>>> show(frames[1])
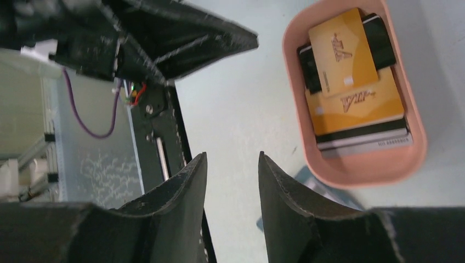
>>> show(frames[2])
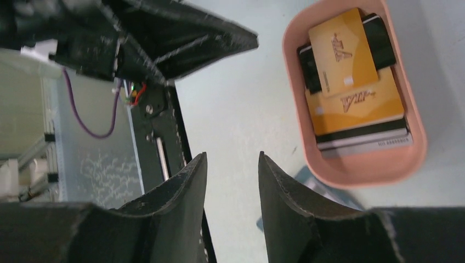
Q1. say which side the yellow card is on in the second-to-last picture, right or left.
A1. Right.

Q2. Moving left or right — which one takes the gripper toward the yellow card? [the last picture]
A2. Right.

